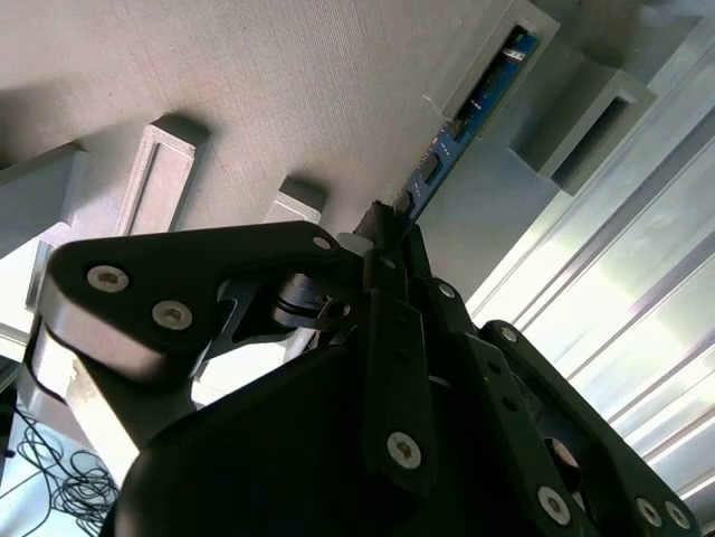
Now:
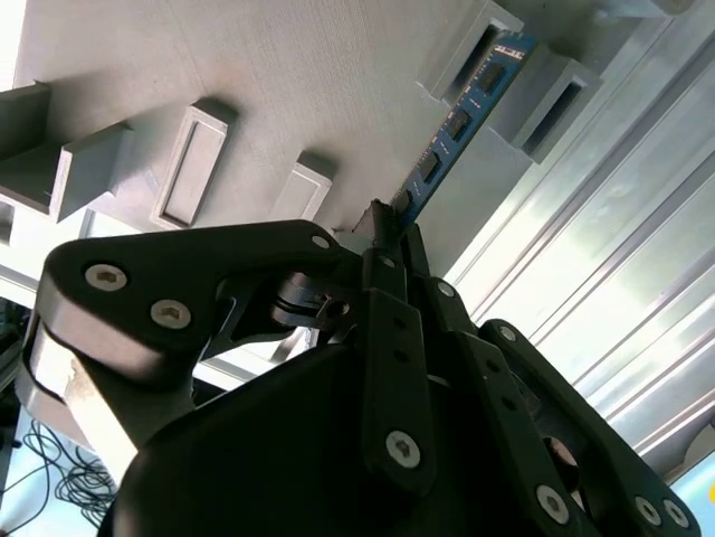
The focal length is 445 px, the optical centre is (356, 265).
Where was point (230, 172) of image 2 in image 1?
[203, 200]
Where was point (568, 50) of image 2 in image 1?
[610, 58]
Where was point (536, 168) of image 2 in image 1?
[565, 196]
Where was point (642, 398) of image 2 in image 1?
[676, 446]
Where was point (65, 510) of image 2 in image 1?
[61, 520]
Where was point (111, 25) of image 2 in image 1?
[52, 26]
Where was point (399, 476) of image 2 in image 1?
on the gripper
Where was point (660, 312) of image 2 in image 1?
[701, 355]
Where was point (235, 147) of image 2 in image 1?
[206, 171]
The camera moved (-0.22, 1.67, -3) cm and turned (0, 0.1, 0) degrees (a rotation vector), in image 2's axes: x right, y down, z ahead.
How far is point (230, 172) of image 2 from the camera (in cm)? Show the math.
In image 1: (203, 200)
Lens distortion: small
With the camera's turn undone = (203, 200) rotated by (0, -0.1, 0) degrees = (202, 200)
Disparity in x = 202 − 230 = -28 px
Pixels from centre = 202 − 356 = -154 px
Depth = (focal length × move right − pixels from centre × move ahead) ÷ disparity = (445 × (-0.22) − (-154) × (-3)) ÷ (-28) = (-97.9 − 462) ÷ (-28) = -559.9 ÷ (-28) = 20.0 cm
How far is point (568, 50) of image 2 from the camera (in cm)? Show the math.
In image 1: (610, 58)
Lens distortion: small
With the camera's turn undone = (610, 58) rotated by (0, -0.1, 0) degrees = (609, 58)
Disparity in x = 609 − 568 = 41 px
Pixels from centre = 609 − 356 = 253 px
Depth = (focal length × move right − pixels from centre × move ahead) ÷ disparity = (445 × (-0.22) − 253 × (-3)) ÷ 41 = (-97.9 − (-759)) ÷ 41 = 661.1 ÷ 41 = 16.1 cm
